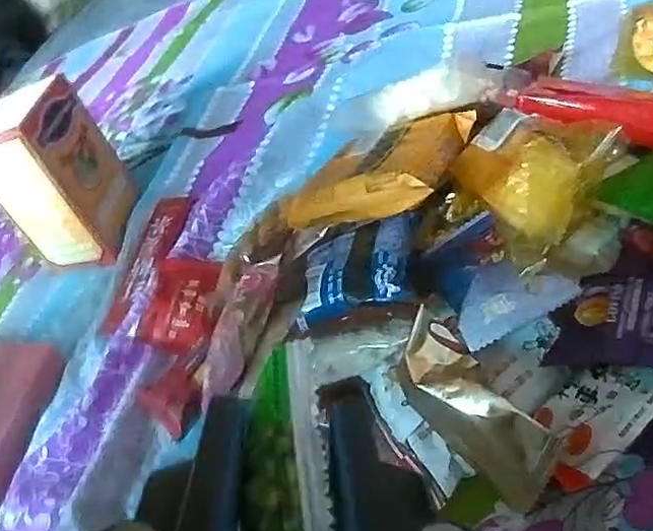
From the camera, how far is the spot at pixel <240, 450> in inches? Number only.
4.0
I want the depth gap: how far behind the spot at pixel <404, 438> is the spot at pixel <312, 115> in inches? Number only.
9.2
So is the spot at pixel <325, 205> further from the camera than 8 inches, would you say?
Yes.
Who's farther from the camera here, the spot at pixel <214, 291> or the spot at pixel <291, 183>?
spot at pixel <291, 183>
